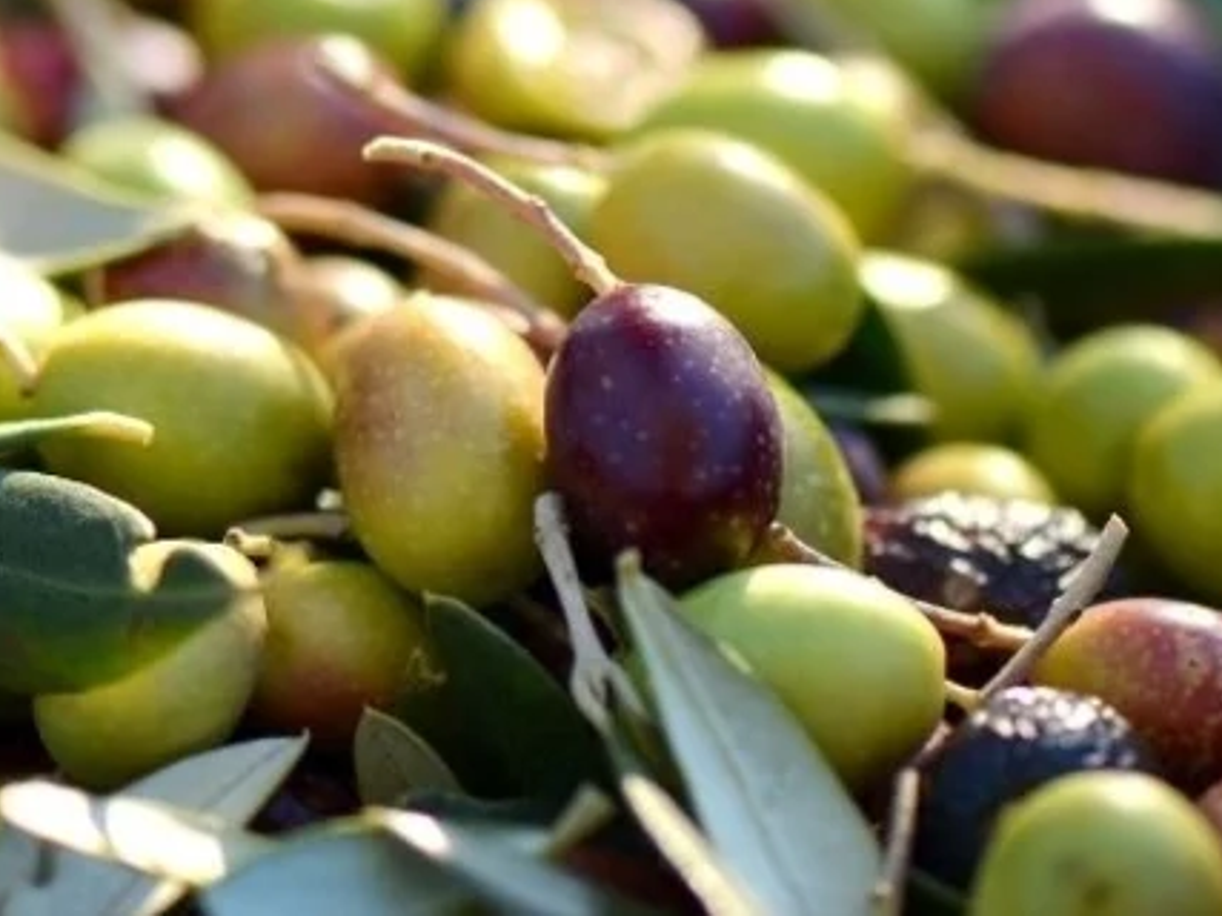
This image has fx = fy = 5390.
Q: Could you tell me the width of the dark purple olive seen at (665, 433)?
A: About 1.5 cm.
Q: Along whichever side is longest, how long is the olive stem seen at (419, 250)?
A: About 2.2 cm.
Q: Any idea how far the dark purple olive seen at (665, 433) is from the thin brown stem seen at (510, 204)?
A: About 2.5 cm.
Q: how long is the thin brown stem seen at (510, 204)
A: About 1.8 cm.
